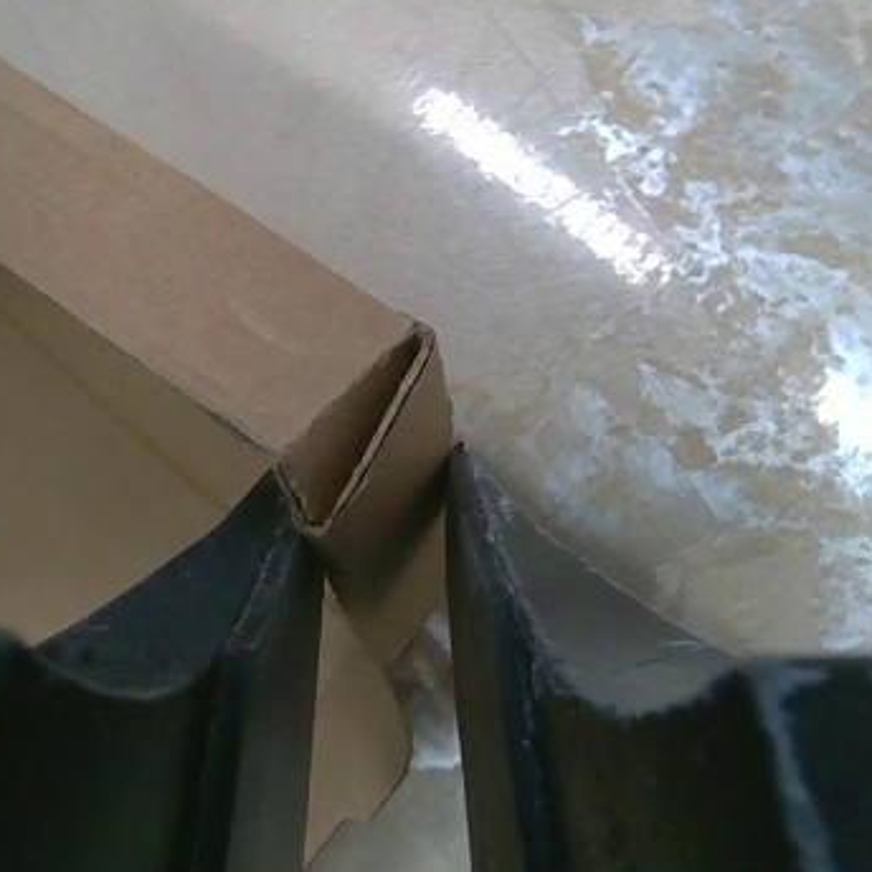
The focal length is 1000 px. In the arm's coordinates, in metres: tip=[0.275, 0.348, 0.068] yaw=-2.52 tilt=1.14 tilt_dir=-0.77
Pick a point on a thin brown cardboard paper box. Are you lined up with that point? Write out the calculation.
Thin brown cardboard paper box: at (21, 442)
Where the gripper would land if it went straight down: (383, 469)
Offset right in the picture ≈ -0.106 m
Offset up in the picture ≈ 0.015 m
Picture right, in the arm's axes = (cos(yaw), sin(yaw)) = (cos(-2.52), sin(-2.52)) = (-0.813, -0.582)
Picture up, in the arm's axes = (-sin(yaw), cos(yaw)) = (0.582, -0.813)
Move = offset right × picture right + offset up × picture up = -0.106 × (-0.813, -0.582) + 0.015 × (0.582, -0.813) = (0.095, 0.049) m
Target = tip + move = (0.275, 0.348) + (0.095, 0.049) = (0.370, 0.397) m
Length of the move = √(0.095² + 0.049²) = 0.107 m
Lined up (within 0.02 m)? 0.107 ≥ 0.02, so no
